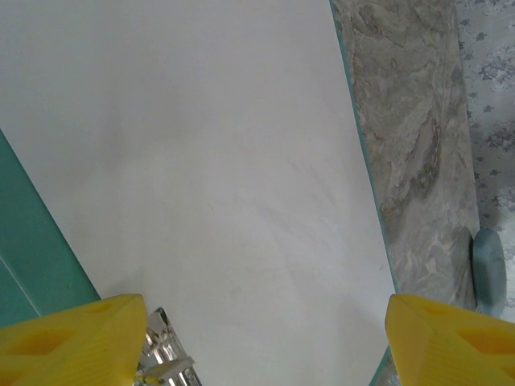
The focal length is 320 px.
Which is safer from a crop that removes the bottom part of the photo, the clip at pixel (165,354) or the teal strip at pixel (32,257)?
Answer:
the teal strip
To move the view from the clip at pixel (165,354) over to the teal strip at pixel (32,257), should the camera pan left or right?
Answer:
left
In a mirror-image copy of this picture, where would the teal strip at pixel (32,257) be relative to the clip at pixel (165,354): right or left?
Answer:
right
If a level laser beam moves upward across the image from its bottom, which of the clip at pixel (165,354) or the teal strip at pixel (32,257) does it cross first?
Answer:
the clip
